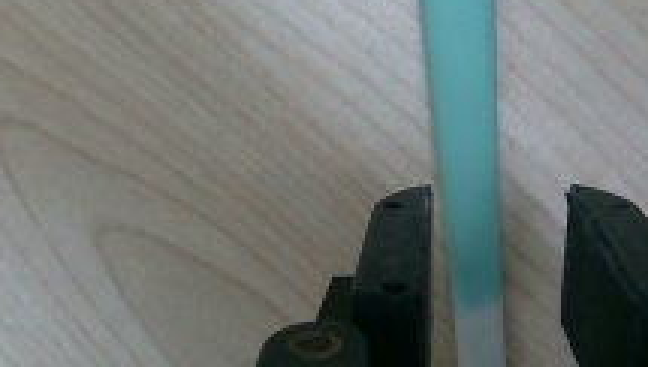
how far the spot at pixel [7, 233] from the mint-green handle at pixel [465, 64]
96mm

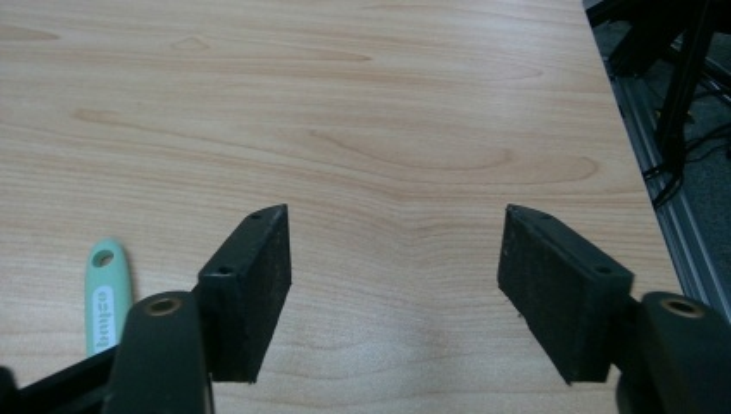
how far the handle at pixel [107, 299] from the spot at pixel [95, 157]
75mm

